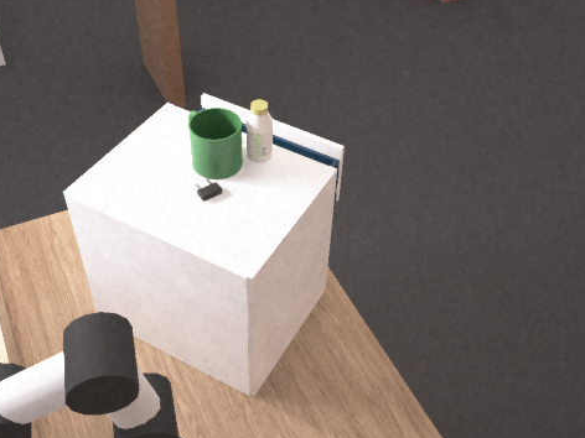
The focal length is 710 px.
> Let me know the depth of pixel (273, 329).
About 1.32 metres
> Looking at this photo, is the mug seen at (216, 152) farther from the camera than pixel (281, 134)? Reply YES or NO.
NO
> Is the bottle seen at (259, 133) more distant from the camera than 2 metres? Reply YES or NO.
NO
